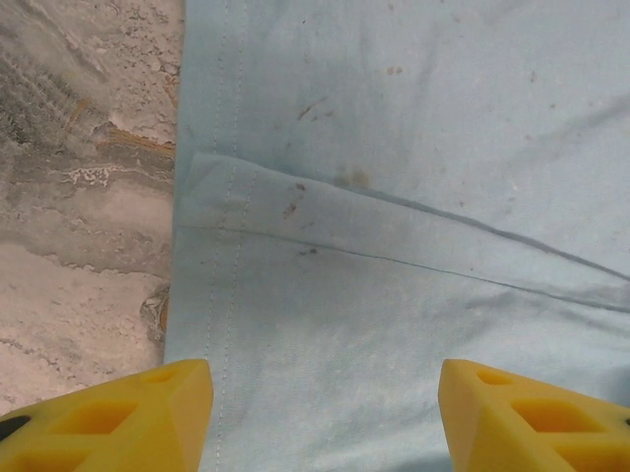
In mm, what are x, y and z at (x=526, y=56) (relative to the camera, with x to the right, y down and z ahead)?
(87, -76, 162)

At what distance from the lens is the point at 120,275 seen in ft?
0.43

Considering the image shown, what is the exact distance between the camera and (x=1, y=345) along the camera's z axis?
4.85 inches

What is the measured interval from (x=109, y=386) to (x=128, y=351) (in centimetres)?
6.1

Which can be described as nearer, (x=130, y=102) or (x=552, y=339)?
(x=130, y=102)

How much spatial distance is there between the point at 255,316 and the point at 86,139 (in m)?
0.08

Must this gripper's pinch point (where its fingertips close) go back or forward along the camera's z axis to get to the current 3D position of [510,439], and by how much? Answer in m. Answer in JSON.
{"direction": "back", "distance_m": 0.032}

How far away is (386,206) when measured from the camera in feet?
0.49

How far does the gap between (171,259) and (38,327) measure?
0.05 metres

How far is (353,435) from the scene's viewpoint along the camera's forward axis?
5.76 inches

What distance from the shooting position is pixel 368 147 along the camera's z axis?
0.485ft

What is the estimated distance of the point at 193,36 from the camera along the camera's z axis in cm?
13.4

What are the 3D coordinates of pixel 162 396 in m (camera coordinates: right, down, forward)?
(-0.029, 0.030, 0.072)

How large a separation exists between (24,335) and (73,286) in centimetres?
2.1

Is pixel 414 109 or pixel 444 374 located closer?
pixel 444 374

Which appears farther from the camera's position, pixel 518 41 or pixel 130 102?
pixel 518 41

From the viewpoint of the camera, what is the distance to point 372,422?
14.7 cm

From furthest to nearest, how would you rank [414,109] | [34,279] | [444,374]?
[414,109] > [34,279] > [444,374]

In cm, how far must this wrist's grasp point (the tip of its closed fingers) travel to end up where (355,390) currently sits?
6.0

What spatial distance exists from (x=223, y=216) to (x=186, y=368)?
6.3 centimetres

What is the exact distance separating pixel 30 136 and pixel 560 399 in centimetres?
16.1

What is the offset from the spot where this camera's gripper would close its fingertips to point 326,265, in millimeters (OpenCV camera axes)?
(1, -24, 52)

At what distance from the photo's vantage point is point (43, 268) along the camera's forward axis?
12.5 cm

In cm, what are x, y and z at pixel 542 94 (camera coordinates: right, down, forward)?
(9.5, -6.1, 16.3)

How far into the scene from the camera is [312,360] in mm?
144

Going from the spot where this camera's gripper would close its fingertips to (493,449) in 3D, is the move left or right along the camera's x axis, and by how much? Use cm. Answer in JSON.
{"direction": "right", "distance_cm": 2.9}

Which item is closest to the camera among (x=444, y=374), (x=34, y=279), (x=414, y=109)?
(x=444, y=374)
